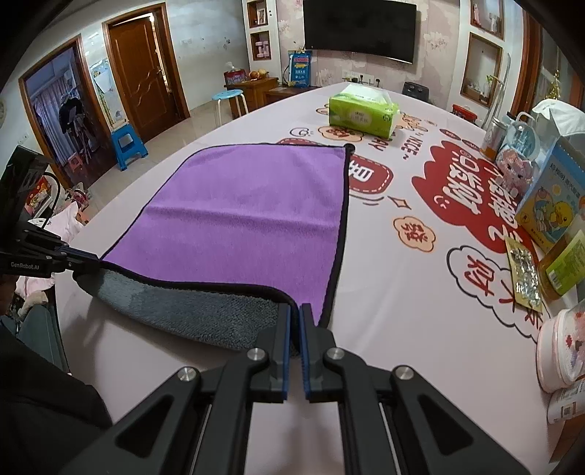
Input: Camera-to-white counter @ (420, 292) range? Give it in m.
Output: 0.2 metres
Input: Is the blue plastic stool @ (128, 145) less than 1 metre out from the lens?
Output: no
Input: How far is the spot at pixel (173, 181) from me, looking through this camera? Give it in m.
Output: 0.3 metres
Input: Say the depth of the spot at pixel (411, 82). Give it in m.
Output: 1.3 metres
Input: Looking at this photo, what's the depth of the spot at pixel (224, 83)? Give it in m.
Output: 2.8 metres
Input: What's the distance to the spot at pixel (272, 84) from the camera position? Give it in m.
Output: 2.0 metres
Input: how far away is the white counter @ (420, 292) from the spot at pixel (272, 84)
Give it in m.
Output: 2.6 metres
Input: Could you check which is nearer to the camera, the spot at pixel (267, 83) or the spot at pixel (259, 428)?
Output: the spot at pixel (259, 428)
